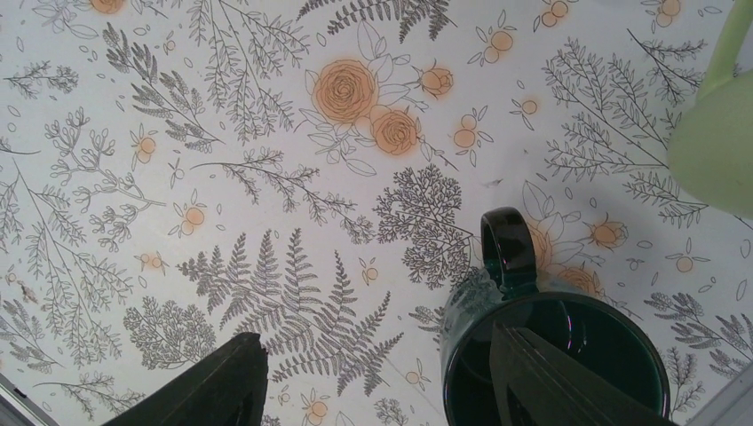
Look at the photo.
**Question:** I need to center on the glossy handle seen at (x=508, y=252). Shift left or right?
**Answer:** right

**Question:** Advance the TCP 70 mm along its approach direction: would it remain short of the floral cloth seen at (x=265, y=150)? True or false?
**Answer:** true

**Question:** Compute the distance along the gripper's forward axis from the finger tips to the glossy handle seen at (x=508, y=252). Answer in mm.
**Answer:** 73 mm

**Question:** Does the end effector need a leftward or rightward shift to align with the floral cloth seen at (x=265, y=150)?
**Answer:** left

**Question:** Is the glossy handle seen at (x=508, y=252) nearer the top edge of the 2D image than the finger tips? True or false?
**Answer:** true

